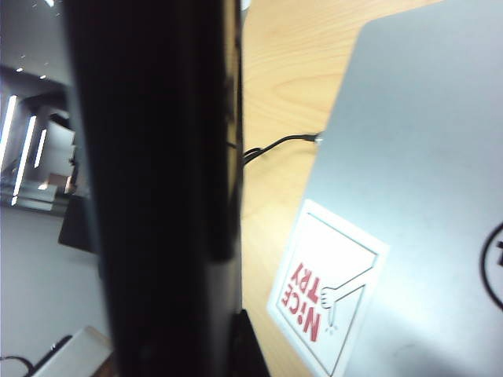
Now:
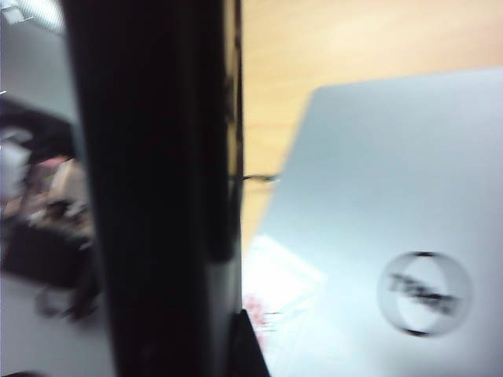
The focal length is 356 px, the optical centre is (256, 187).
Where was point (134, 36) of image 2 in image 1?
on the gripper
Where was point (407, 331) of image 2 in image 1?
out of view
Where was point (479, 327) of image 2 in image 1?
out of view
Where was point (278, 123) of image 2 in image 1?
[322, 72]
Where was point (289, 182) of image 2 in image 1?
[341, 138]
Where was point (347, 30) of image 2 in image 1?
out of view
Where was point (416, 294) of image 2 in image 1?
out of view
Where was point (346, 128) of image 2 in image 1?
[414, 64]
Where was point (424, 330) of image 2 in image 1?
out of view
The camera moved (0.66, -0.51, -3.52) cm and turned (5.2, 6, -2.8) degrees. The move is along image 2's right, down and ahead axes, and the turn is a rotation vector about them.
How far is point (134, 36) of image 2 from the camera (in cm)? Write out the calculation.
Match in image 1: it moves with the camera, so can't triangulate
Estimated depth: about 4.8 cm
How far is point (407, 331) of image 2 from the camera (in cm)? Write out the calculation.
Match in image 1: out of view, so can't triangulate
Estimated depth: about 17.3 cm
